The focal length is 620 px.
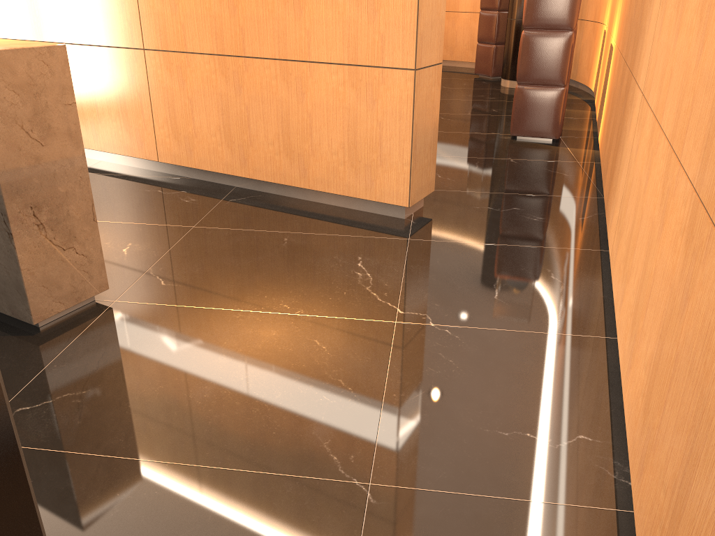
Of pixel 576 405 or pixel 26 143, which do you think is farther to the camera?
pixel 26 143

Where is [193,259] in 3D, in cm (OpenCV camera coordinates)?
(-90, -4, 338)

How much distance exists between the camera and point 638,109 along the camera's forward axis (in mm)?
2884

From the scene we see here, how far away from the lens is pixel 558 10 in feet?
18.0

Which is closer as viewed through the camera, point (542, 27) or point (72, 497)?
point (72, 497)

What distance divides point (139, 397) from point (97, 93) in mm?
3445

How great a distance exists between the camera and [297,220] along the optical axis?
396 cm

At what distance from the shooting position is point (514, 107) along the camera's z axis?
5.94m

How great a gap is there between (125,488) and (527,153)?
184 inches

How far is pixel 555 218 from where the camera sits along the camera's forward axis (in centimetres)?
402

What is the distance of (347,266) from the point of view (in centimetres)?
332

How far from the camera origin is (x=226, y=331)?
2.69 m

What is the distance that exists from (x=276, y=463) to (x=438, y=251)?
1856 mm

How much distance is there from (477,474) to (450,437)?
181mm

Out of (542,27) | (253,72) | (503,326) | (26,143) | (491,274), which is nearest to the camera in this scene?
(26,143)

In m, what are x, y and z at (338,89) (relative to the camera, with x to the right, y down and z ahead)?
(-0.11, -1.10, 3.82)

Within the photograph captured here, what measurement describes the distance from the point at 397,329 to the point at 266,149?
206 centimetres

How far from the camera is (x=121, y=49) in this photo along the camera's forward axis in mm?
4584

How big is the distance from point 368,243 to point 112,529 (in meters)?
2.21

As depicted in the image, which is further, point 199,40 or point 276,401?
point 199,40

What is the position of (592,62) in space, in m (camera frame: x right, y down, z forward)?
(3.20, -2.80, 8.42)

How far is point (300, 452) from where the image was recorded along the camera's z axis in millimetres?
2001

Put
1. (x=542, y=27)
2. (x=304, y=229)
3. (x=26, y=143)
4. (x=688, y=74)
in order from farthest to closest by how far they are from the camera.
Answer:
(x=542, y=27) > (x=304, y=229) > (x=26, y=143) > (x=688, y=74)
